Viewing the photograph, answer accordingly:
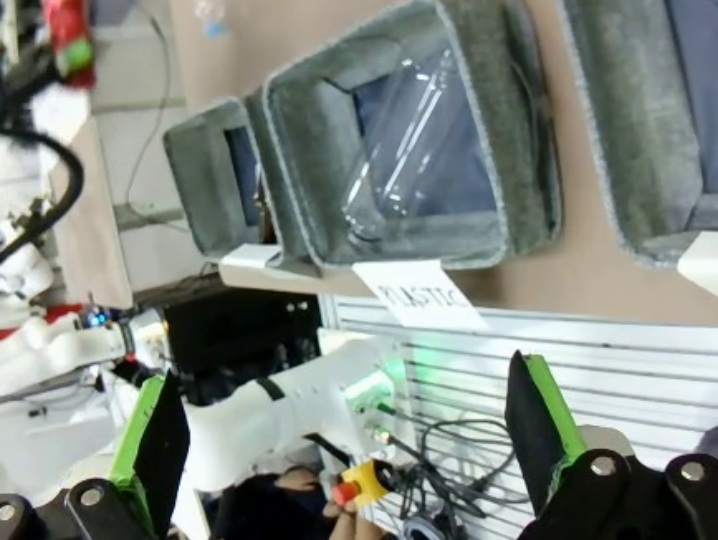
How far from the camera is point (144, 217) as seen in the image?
2126mm

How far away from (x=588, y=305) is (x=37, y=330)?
2.377 metres

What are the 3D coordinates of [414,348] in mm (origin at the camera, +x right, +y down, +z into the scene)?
(87, 123, 935)

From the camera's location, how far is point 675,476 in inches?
3.62

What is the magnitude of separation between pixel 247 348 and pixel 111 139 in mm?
1407

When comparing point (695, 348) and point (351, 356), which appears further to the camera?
point (351, 356)

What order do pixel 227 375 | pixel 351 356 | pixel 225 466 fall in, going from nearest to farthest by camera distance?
pixel 225 466
pixel 351 356
pixel 227 375

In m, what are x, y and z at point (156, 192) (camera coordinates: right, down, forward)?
(-1.008, -0.379, 2.873)

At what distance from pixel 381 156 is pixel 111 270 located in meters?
1.408

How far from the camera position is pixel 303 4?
720mm

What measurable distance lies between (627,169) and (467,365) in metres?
0.506

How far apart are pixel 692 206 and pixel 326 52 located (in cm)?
36.0

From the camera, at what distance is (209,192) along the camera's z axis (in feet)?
3.074

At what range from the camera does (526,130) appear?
465mm

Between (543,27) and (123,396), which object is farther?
(123,396)

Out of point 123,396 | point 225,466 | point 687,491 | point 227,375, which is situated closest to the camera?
point 687,491

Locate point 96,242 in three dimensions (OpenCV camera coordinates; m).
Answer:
(-0.878, -0.086, 1.892)

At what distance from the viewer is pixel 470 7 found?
0.432 metres

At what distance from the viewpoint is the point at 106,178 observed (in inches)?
68.22

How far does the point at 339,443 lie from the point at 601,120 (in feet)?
2.463

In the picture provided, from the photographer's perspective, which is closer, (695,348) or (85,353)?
(695,348)

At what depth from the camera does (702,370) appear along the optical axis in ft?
1.821

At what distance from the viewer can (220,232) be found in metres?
0.944
